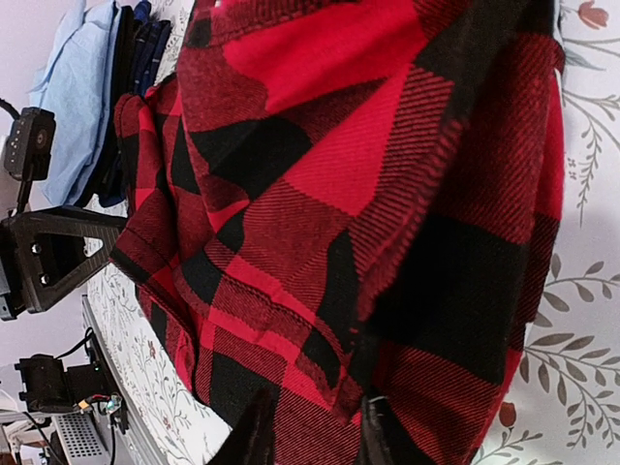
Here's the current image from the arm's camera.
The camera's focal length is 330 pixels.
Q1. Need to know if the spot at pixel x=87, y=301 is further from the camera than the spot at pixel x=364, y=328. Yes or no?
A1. Yes

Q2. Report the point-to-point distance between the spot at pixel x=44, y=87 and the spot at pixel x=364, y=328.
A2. 0.446 metres

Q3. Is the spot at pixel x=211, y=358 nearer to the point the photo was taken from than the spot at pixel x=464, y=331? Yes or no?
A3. No

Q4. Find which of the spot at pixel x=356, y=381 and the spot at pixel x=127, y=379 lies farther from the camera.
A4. The spot at pixel x=127, y=379

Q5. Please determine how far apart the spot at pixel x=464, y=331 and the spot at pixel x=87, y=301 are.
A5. 0.674 metres

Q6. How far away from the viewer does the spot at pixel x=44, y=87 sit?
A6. 0.286 metres

